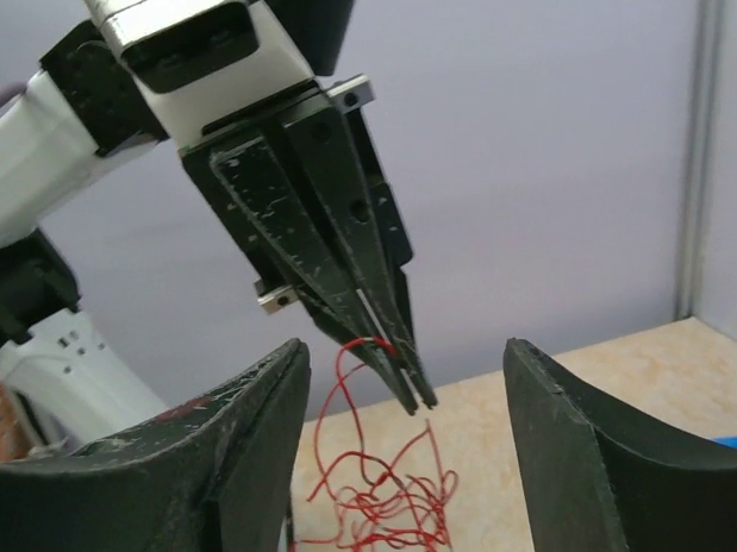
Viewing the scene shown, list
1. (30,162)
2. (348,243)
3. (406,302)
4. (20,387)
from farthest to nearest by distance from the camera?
(20,387) → (30,162) → (406,302) → (348,243)

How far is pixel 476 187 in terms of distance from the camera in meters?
0.74

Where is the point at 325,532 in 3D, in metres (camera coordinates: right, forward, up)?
(-0.047, 0.581, -0.287)

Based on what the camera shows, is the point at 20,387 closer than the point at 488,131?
Yes

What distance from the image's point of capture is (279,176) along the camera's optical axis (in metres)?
0.19

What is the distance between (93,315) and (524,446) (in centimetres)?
71.2

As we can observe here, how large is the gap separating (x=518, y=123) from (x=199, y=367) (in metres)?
0.57

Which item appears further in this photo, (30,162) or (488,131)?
(488,131)

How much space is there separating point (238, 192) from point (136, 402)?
0.32 metres

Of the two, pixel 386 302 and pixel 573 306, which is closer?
pixel 386 302

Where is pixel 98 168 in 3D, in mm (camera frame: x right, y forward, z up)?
(-165, 334, 66)

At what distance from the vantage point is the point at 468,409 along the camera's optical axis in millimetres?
727

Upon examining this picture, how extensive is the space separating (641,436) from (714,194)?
34.75 inches

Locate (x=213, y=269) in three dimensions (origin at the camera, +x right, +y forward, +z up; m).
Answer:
(-0.206, 0.719, 0.009)

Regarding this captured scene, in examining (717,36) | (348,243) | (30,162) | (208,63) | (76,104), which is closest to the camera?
(208,63)

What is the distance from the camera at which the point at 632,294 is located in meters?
0.86

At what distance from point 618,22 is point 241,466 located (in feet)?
2.67

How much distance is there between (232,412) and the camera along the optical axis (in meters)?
0.09

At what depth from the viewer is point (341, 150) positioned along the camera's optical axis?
195mm

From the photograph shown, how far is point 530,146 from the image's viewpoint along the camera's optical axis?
2.409 feet

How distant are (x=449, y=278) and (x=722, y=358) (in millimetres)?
434

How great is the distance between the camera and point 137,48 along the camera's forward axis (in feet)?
0.51

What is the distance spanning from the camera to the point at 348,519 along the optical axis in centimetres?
59.0
